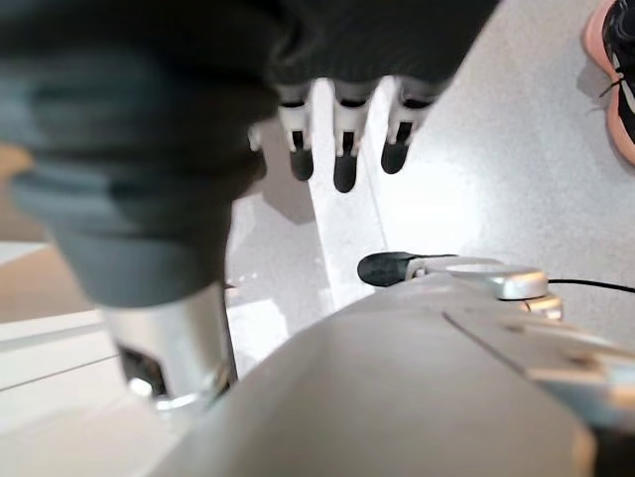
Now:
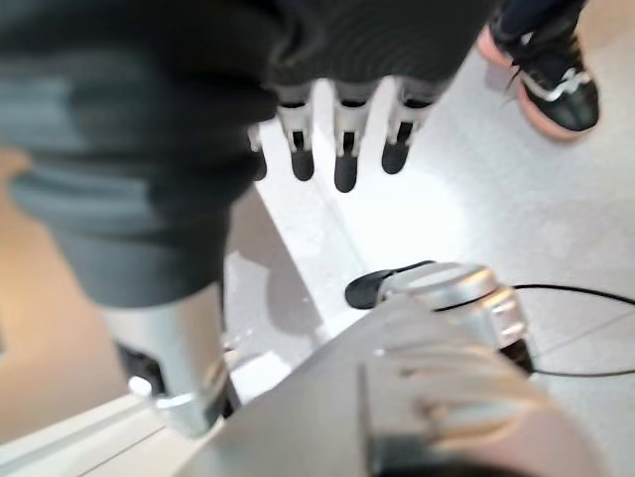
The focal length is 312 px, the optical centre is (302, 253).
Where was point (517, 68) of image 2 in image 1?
[620, 76]
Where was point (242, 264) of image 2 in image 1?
[260, 208]
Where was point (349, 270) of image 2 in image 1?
[370, 243]
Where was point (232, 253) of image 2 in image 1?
[255, 194]
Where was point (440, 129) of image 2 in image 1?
[512, 120]
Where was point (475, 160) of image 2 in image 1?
[539, 164]
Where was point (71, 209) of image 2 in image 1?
on the gripper
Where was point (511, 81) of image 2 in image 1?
[608, 90]
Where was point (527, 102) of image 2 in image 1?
[616, 117]
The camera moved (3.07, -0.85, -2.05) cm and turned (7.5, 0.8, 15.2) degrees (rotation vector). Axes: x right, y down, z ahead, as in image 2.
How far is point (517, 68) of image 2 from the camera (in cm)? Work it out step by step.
Match in image 1: (620, 76)
Lens distortion: too large to triangulate
Depth ~ 53.6 cm
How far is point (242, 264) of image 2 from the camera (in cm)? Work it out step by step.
Match in image 1: (260, 208)
Lens distortion: small
With the camera's turn undone = (260, 208) rotated by (-7.5, -0.8, -15.2) degrees = (251, 262)
Disparity in x = 251 - 242 = 9 px, too small to triangulate
Depth ~ 76.0 cm
